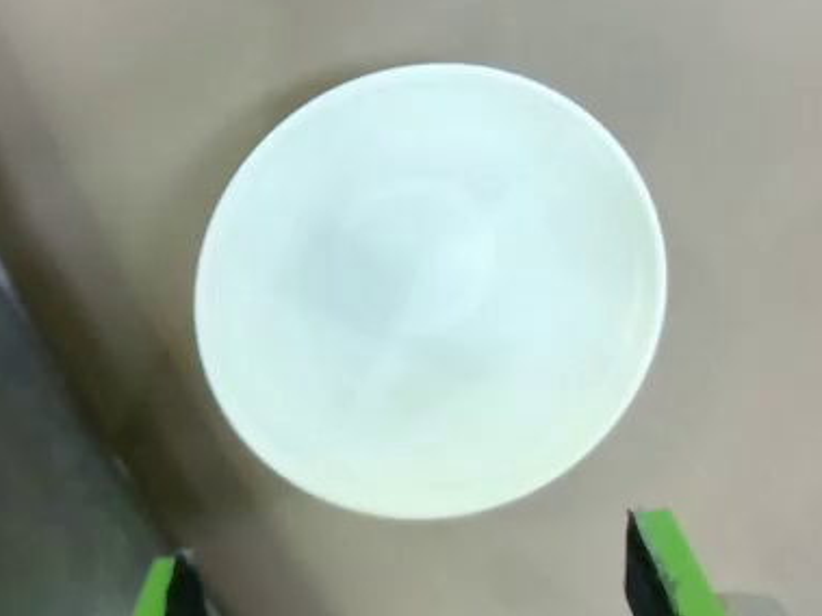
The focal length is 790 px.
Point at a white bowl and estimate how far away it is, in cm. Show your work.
Location: (430, 287)
Endpoints: (194, 291), (666, 291)
Apparent size = 666 − 194 = 472 px
True size ≈ 11.0 cm
Distance from the camera = focal length × true size / apparent size = 790 × 11.0 / 472 = 18.4 cm
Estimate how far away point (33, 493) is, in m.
0.23
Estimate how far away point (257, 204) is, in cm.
16.7
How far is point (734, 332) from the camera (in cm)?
24.3
